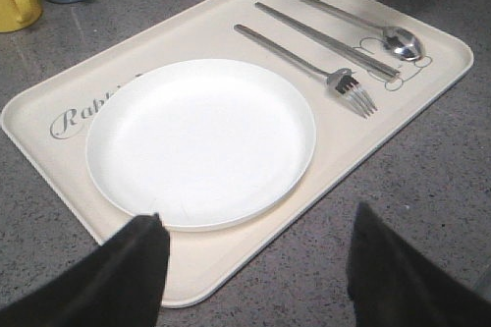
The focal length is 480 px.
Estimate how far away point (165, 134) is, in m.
0.410
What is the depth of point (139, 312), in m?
0.101
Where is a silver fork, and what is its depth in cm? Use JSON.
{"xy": [340, 81], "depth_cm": 43.5}
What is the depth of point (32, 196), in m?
0.374
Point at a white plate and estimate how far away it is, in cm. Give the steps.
Location: (202, 141)
Edges: (86, 144), (314, 144)
Span in the image = 314 - 86 = 228 px
Actual span ≈ 18.1 cm
Distance from the camera = focal length * actual span / span in the image = 480 * 18.1 / 228 = 38.1 cm
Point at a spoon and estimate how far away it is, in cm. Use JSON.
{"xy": [401, 42], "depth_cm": 48.1}
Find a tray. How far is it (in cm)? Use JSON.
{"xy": [45, 121], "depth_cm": 42.8}
